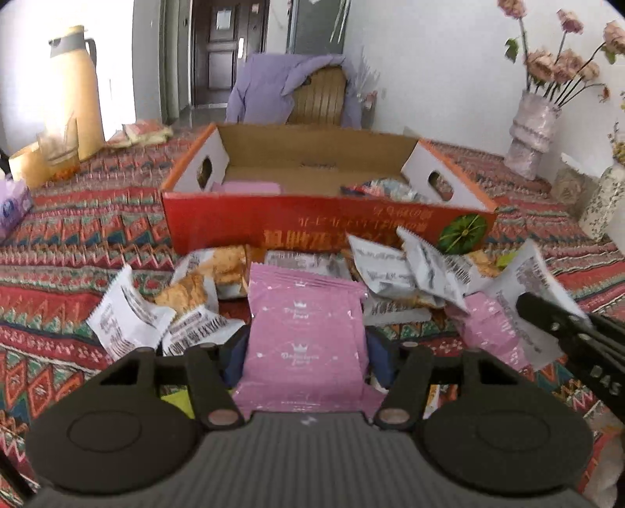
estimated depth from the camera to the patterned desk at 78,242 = 10.3 inches.
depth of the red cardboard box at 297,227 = 9.8 inches.
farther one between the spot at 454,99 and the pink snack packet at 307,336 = The spot at 454,99.
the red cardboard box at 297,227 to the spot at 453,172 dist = 9.2 inches.
